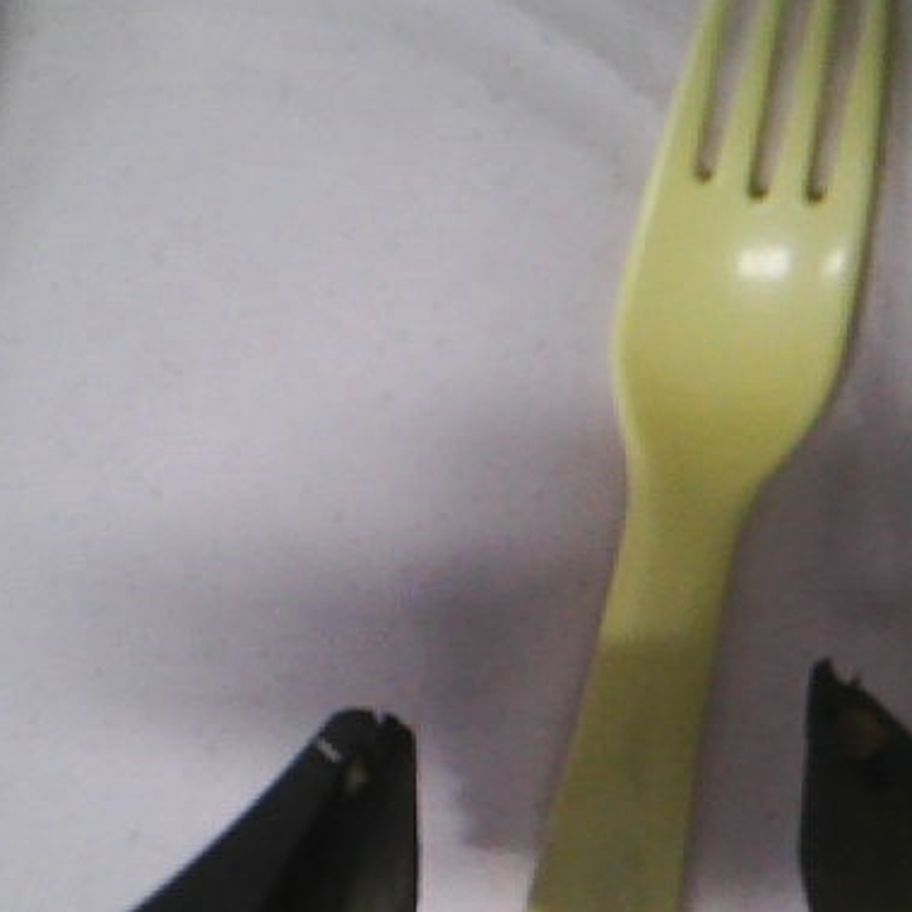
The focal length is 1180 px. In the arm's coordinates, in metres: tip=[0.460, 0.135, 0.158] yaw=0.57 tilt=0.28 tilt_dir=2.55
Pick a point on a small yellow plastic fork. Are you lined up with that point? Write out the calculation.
Small yellow plastic fork: pixel (749, 241)
Spot straight below the gripper: (628, 724)
Error right in the image ≈ 0.014 m
Error up in the image ≈ 0.055 m
Image right, in the arm's axes = (cos(yaw), sin(yaw)) = (cos(0.57), sin(0.57)) = (0.842, 0.540)
Image up, in the arm's axes = (-sin(yaw), cos(yaw)) = (-0.540, 0.842)
Move = error right × image right + error up × image up = 0.014 × (0.842, 0.540) + 0.055 × (-0.540, 0.842) = (-0.018, 0.054) m
Goal = tip + move = (0.460, 0.135) + (-0.018, 0.054) = (0.442, 0.189) m
Length of the move = √((-0.018)² + 0.054²) = 0.057 m
Lined up (within 0.02 m)? 0.057 ≥ 0.02, so no
